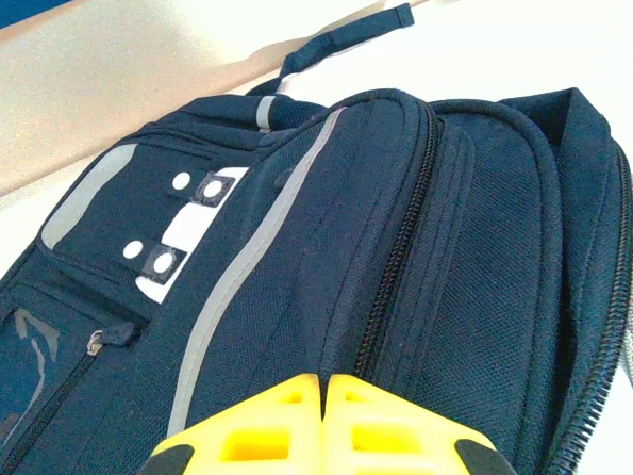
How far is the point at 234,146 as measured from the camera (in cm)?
33.7

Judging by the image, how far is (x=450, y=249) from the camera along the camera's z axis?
12.4 centimetres

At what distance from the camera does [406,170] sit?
0.130m

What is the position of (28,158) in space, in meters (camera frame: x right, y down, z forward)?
(-0.288, -0.079, 0.415)

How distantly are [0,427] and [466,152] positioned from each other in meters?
0.328

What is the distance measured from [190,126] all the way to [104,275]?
14.1 centimetres

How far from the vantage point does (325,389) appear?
8.3 cm

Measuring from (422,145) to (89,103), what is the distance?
1.259ft

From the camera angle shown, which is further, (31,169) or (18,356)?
(31,169)

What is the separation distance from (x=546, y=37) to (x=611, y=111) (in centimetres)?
11.1

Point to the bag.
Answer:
(296,254)

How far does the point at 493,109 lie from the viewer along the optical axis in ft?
0.516

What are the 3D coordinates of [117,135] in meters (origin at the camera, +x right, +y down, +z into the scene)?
(-0.213, -0.109, 0.447)

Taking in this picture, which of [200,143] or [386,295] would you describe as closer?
[386,295]

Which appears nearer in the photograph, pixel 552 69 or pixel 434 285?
pixel 434 285

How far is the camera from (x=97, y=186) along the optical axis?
35.6 cm

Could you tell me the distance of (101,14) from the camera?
0.349 metres

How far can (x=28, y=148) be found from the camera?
40.9cm
